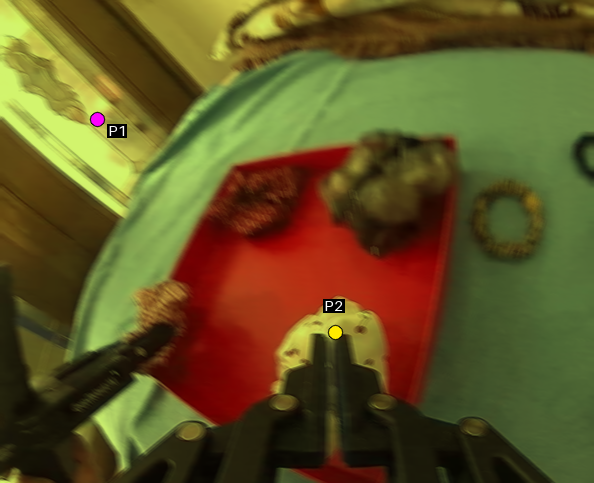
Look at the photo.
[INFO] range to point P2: 11.7 cm
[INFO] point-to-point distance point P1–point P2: 107.8 cm
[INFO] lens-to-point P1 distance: 78.8 cm
